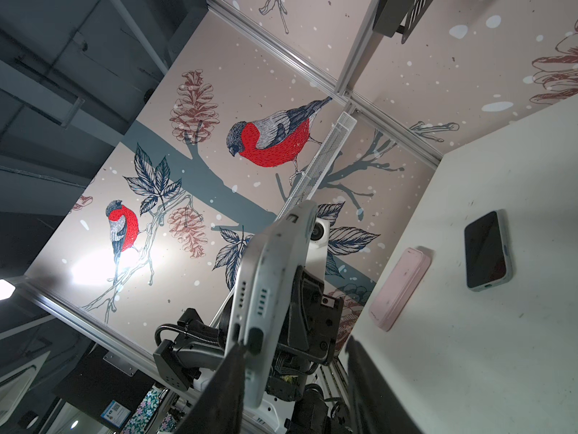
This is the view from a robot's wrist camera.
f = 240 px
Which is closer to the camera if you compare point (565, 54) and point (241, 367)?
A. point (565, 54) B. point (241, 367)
B
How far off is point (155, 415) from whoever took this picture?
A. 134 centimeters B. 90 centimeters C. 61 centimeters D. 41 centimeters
B
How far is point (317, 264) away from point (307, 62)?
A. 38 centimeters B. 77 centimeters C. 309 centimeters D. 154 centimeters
B
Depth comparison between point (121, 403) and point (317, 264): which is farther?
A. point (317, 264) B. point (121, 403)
B
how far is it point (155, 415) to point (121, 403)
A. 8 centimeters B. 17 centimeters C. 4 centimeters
B
